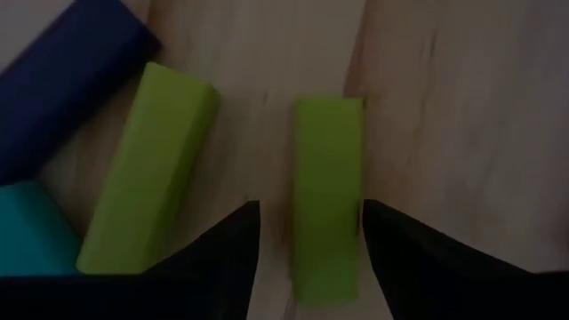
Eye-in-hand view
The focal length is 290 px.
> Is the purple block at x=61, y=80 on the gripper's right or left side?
left
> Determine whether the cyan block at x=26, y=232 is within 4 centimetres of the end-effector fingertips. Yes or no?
no
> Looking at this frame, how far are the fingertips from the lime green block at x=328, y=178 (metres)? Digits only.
0.017
